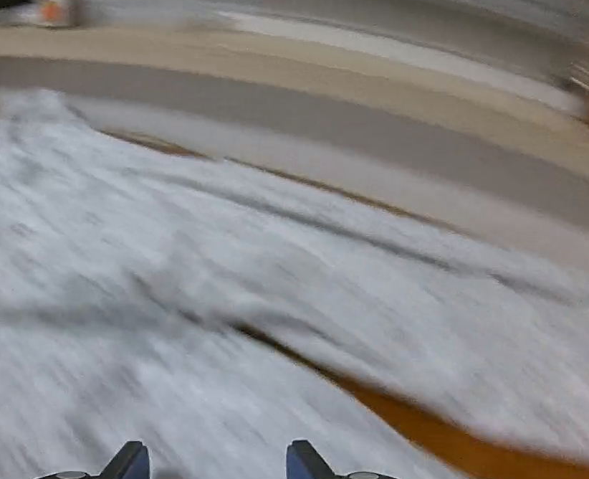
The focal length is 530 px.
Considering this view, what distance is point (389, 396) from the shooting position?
0.760 feet

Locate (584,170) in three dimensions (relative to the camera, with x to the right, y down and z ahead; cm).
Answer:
(20.5, -5.5, 33.8)

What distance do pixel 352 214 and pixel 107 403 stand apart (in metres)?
0.24

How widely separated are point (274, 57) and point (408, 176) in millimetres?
137

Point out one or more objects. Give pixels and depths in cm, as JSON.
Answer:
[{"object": "garment", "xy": [77, 290], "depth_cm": 25.4}]

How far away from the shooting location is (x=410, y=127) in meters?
0.40

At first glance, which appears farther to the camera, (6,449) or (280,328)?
(280,328)

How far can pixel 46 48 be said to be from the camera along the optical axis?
1.454 feet

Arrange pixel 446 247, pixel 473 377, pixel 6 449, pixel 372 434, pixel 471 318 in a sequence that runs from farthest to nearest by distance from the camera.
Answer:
pixel 446 247 > pixel 471 318 > pixel 473 377 > pixel 372 434 > pixel 6 449

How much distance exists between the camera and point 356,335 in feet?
0.85

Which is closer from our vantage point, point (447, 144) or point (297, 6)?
point (447, 144)

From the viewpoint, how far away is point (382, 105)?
36.0 cm

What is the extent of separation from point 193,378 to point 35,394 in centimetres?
6.5

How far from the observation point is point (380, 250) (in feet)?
1.16

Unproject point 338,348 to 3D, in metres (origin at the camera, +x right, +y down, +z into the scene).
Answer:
(0.021, 0.051, 0.248)

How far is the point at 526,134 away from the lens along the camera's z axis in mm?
342

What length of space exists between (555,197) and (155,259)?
300 mm

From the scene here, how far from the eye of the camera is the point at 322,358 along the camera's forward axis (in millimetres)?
239
